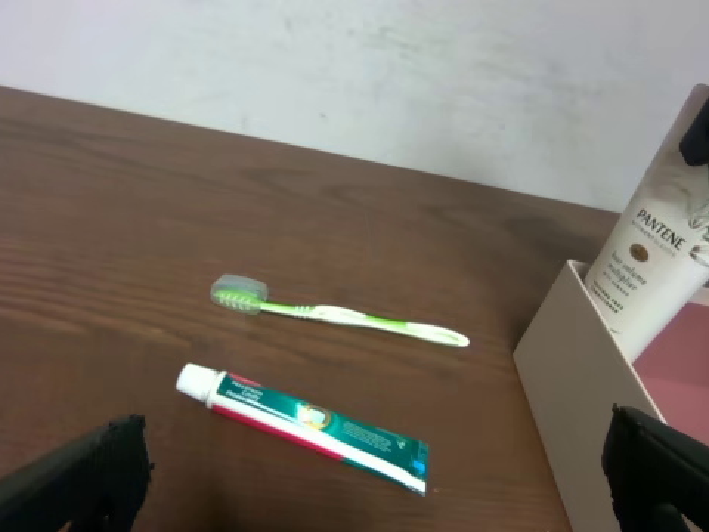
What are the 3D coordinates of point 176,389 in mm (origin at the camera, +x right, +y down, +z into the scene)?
(-102, 70, 276)

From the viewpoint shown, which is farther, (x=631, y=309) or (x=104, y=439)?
(x=631, y=309)

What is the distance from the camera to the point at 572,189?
0.634 m

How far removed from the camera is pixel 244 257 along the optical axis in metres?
0.389

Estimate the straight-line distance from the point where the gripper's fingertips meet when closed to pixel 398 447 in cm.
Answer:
18.1

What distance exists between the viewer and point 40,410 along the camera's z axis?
0.815 feet

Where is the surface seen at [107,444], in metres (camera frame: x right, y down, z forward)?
(-0.042, 0.030, 0.083)

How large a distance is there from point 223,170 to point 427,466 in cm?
36.2

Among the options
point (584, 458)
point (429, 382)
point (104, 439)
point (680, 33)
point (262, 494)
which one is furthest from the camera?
point (680, 33)

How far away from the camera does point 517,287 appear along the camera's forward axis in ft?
1.464

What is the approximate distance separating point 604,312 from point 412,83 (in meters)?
0.370

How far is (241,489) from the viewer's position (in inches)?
9.34

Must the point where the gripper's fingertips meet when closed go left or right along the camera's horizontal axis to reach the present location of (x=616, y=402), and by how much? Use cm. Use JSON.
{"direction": "right", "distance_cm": 13.2}

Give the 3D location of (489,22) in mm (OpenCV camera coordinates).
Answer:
(145, -261, 509)

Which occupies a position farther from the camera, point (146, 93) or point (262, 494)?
point (146, 93)

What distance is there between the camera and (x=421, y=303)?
1.286 ft

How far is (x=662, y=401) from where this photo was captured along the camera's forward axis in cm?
35.7

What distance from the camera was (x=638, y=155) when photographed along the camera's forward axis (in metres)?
0.606

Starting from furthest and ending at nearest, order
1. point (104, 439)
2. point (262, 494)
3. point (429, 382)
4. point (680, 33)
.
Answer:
point (680, 33) → point (429, 382) → point (262, 494) → point (104, 439)

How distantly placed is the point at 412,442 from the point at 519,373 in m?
0.118

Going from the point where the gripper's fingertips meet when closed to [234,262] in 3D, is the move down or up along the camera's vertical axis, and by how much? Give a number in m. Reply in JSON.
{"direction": "up", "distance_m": 0.037}

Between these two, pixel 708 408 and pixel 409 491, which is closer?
pixel 409 491

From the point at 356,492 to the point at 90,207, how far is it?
312 mm

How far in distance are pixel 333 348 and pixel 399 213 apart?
0.731ft

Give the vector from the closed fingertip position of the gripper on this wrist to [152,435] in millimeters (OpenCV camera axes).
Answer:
(-106, 54, 155)

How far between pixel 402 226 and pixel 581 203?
0.309m

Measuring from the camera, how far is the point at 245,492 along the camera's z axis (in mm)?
236
